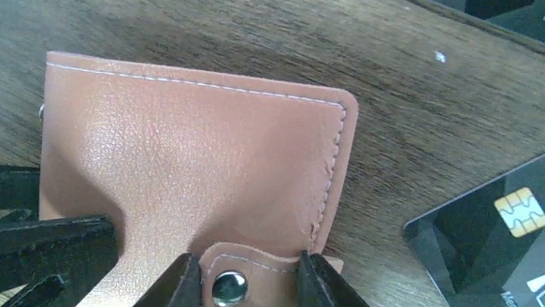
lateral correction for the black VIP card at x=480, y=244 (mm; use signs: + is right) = 59
